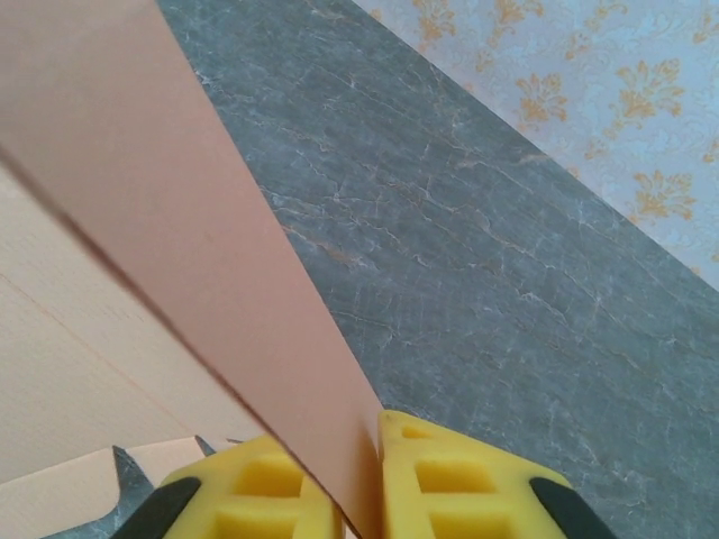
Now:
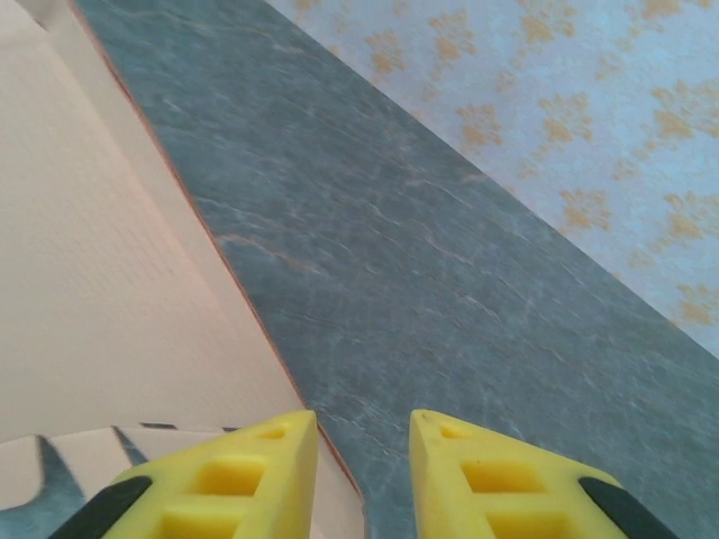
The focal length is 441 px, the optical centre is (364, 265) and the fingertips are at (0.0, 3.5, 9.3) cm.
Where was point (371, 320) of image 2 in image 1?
[423, 319]
